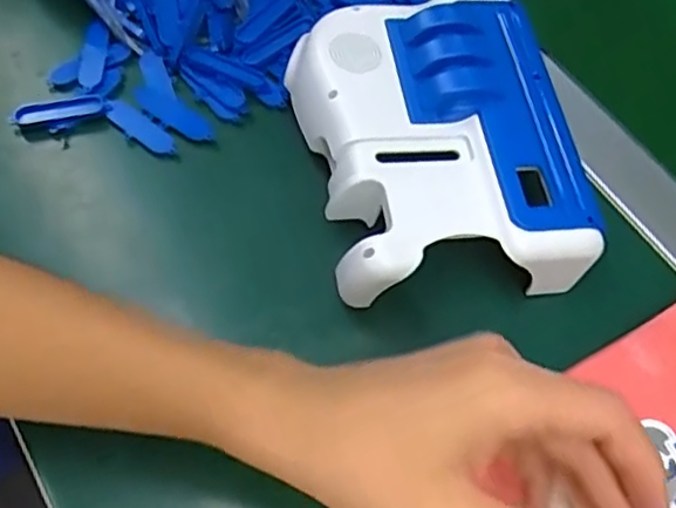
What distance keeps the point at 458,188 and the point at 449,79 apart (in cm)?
6.1

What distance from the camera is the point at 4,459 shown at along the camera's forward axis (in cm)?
84.9

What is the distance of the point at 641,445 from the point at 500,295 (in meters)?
0.16

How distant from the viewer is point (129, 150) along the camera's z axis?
1.472 ft

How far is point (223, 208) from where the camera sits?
1.388ft

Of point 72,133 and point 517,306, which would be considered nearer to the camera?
point 517,306

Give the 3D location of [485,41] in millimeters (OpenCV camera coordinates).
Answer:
(82, -118, 409)

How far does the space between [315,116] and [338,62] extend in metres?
0.03

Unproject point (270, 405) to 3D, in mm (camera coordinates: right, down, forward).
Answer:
(-24, 54, 266)

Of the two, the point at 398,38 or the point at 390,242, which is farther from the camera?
the point at 398,38

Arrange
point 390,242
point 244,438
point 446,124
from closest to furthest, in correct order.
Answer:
point 244,438 → point 390,242 → point 446,124

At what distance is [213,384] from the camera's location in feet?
0.90

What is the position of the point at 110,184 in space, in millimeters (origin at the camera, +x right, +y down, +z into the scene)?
(-135, -41, 438)

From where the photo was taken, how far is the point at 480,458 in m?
0.24

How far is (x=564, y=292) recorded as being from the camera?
407 millimetres

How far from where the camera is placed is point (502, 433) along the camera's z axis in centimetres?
24.0

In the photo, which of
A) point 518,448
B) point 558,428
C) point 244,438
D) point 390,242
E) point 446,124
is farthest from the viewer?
point 446,124

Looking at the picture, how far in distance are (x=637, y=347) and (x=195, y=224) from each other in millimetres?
250

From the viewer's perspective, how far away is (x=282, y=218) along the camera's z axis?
1.354 feet

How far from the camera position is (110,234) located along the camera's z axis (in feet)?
1.39

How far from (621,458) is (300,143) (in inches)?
10.29

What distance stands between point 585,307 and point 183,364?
0.24 m

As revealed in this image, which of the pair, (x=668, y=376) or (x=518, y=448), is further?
(x=668, y=376)
